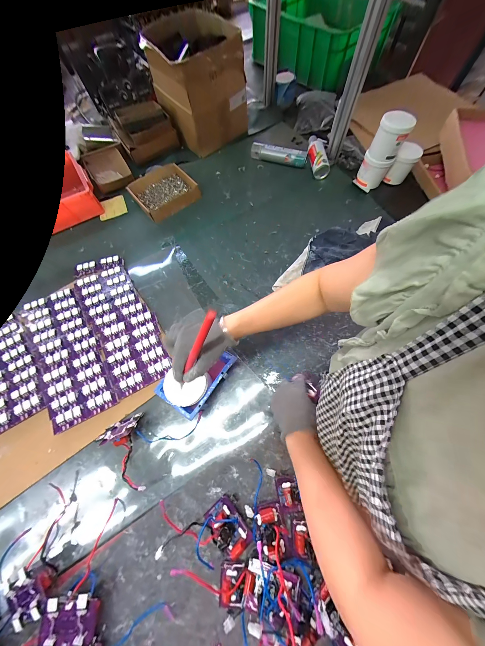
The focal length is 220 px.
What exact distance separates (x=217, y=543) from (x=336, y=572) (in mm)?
302

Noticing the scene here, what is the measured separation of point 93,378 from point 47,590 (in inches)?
15.45

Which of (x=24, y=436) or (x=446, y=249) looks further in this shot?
(x=24, y=436)

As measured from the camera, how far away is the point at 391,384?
8.29 inches

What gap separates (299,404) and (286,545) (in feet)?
0.938

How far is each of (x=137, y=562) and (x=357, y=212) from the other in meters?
1.122

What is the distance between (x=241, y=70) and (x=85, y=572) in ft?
4.767

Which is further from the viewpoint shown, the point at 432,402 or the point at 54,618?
the point at 54,618

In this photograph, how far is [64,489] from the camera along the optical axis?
1.721 feet

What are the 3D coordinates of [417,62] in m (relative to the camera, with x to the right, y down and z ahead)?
(0.756, -1.125, 0.910)

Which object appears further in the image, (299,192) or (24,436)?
(299,192)

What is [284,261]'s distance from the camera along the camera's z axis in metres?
0.725

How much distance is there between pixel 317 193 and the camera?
2.677 ft

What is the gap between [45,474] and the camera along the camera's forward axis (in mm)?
528

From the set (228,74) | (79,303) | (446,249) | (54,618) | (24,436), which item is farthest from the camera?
(228,74)

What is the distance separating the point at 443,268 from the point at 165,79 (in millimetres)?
1068

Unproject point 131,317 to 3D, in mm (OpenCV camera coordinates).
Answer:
(-327, -17, 651)

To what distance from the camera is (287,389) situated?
0.476m

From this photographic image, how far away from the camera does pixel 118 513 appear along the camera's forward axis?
50.2cm

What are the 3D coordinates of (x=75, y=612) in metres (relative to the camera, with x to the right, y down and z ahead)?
(-0.302, 0.525, 0.415)

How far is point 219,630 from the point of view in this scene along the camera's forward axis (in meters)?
0.426

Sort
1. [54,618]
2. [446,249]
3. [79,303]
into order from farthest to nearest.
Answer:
[79,303]
[54,618]
[446,249]

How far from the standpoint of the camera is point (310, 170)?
2.779ft
